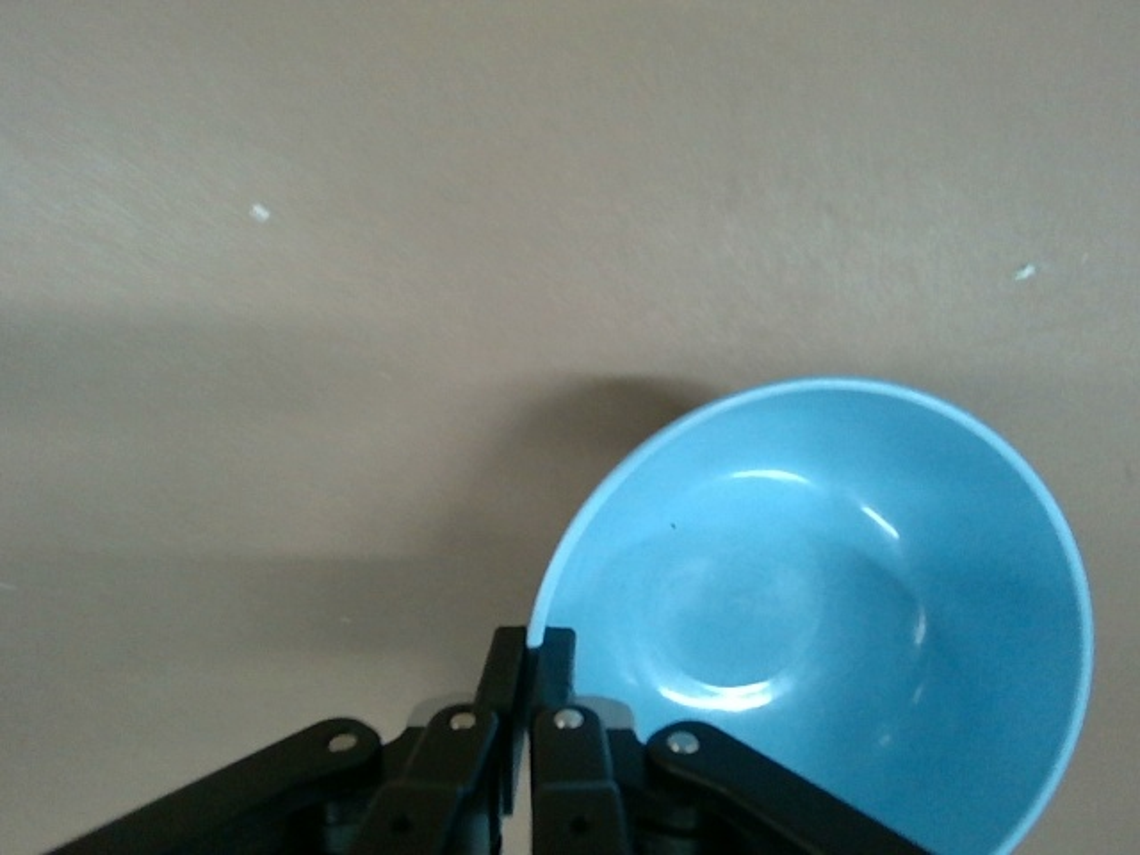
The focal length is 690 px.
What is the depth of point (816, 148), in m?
0.205
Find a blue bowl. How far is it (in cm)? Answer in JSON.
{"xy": [825, 570], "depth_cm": 19.1}
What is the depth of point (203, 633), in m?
0.212
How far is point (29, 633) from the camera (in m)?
0.207
